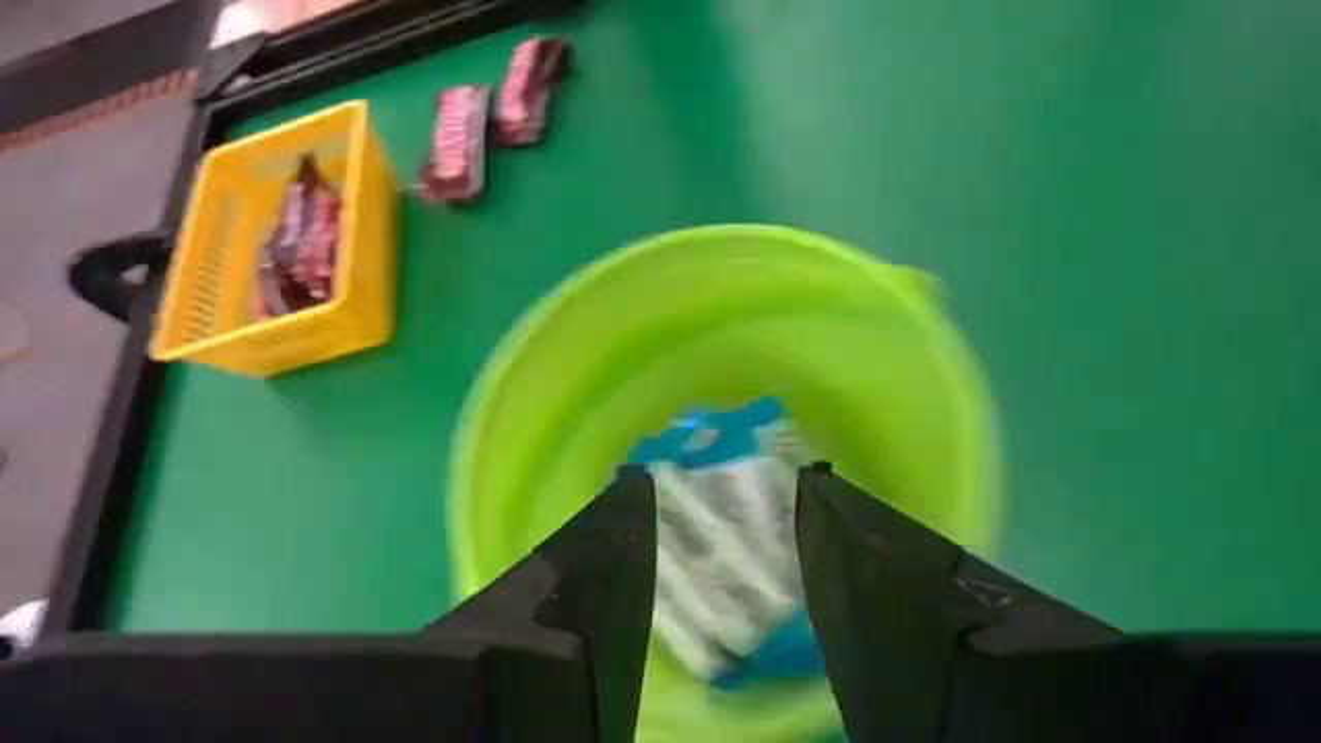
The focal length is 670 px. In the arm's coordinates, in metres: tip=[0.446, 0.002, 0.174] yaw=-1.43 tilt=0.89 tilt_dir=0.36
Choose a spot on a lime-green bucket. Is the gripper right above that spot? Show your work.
Lime-green bucket: pixel (723, 316)
Where the gripper would land: (813, 643)
Error right in the picture: about -0.015 m
Error up in the picture: about 0.103 m
Picture right, in the arm's axes = (cos(yaw), sin(yaw)) = (cos(-1.43), sin(-1.43)) = (0.140, -0.990)
Picture up, in the arm's axes = (-sin(yaw), cos(yaw)) = (0.990, 0.140)
Move = error right * picture right + error up * picture up = -0.015 * (0.140, -0.990) + 0.103 * (0.990, 0.140) = (0.100, 0.029) m
Goal = tip + move = (0.446, 0.002) + (0.100, 0.029) = (0.546, 0.031) m
Distance to move = sqrt(0.100^2 + 0.029^2) = 0.104 m
Lined up (within 0.02 m)? 0.104 >= 0.02, so no
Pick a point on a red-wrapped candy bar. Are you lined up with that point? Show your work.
Red-wrapped candy bar: pixel (450, 178)
Where the gripper would land: (813, 643)
Error right in the picture: about -0.180 m
Error up in the picture: about 0.260 m
Picture right, in the arm's axes = (cos(yaw), sin(yaw)) = (cos(-1.43), sin(-1.43)) = (0.140, -0.990)
Picture up, in the arm's axes = (-sin(yaw), cos(yaw)) = (0.990, 0.140)
Move = error right * picture right + error up * picture up = -0.180 * (0.140, -0.990) + 0.260 * (0.990, 0.140) = (0.232, 0.215) m
Goal = tip + move = (0.446, 0.002) + (0.232, 0.215) = (0.678, 0.217) m
Distance to move = sqrt(0.232^2 + 0.215^2) = 0.316 m
Lined up (within 0.02 m)? 0.316 >= 0.02, so no
